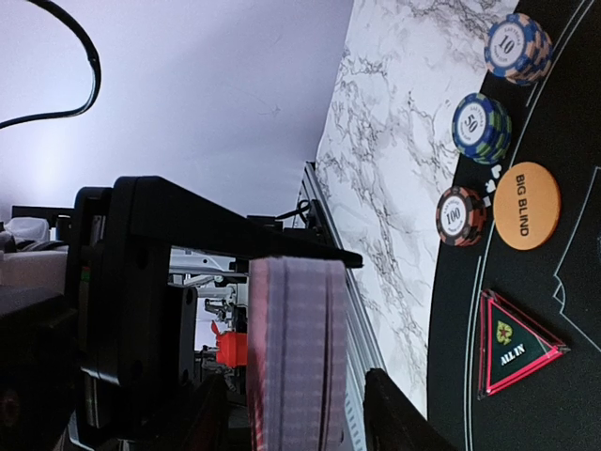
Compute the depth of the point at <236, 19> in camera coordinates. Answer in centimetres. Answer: 46.8
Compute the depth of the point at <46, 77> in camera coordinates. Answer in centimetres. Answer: 46.5
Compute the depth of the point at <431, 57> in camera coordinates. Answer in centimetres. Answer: 24.4
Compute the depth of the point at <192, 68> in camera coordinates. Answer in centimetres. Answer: 51.8
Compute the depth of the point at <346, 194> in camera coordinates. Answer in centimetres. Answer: 43.9
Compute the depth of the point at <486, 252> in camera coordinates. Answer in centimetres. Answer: 18.0
